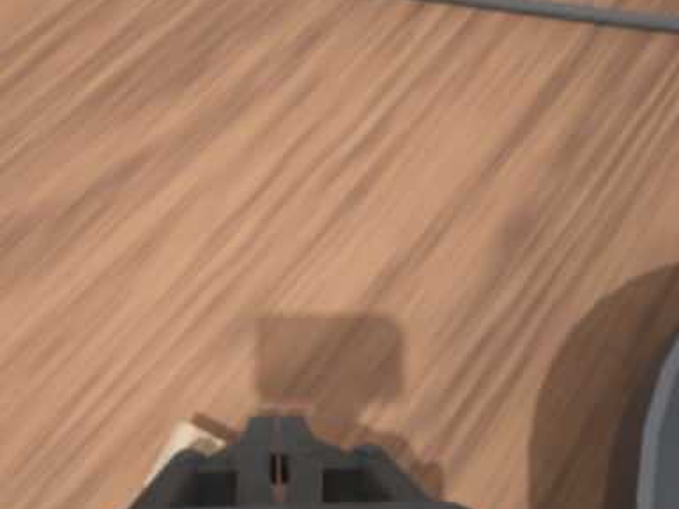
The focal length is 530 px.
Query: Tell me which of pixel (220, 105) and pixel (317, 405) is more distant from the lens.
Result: Pixel (220, 105)
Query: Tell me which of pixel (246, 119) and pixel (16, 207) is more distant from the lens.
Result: Pixel (246, 119)
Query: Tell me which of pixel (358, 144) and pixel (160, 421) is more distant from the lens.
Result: Pixel (358, 144)
